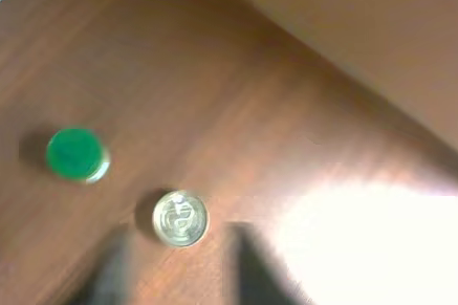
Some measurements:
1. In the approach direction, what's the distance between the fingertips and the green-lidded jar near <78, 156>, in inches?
About 11.7 in along the axis.
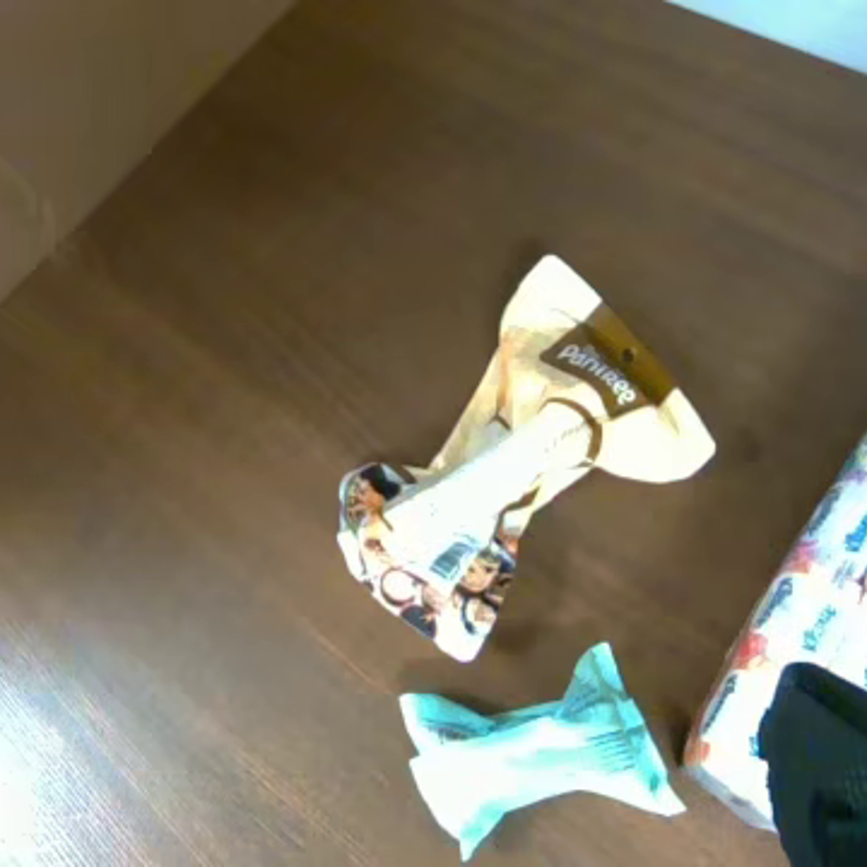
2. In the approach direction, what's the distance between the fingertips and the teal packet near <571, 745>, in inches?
About 7.5 in along the axis.
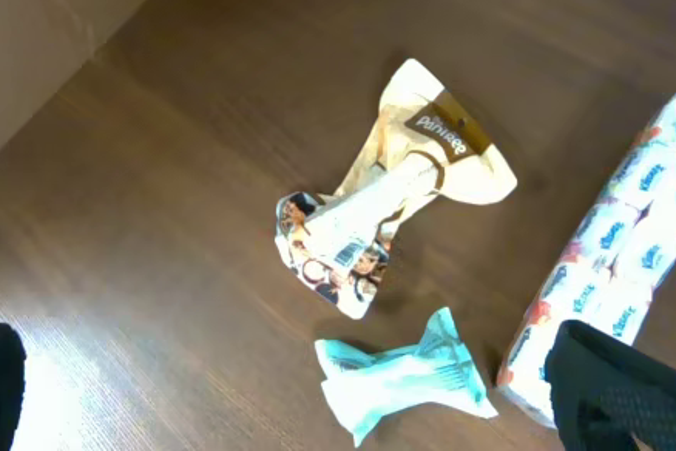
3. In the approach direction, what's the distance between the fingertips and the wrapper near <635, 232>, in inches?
About 9.1 in along the axis.
